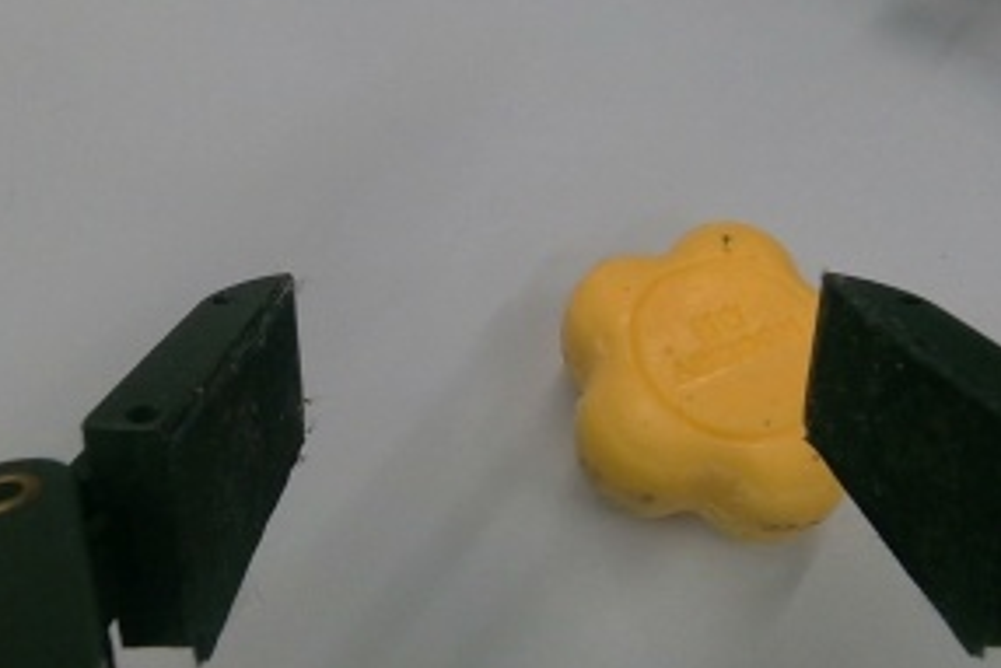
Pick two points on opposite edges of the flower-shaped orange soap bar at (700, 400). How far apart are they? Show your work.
True size ≈ 5.7 cm
Endpoints: (680, 242), (716, 526)
Size in the image = √((716 - 680)² + (526 - 242)²) = 286 px
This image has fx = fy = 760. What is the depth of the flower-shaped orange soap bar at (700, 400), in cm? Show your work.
Distance from the camera = focal length × true size / size in the image = 760 × 5.7 / 286 = 15.1 cm
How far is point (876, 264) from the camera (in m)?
0.19
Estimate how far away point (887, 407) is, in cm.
8.3
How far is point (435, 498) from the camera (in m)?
0.17
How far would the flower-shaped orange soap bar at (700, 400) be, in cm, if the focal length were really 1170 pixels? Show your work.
Distance from the camera = focal length × true size / size in the image = 1170 × 5.7 / 286 = 23.3 cm
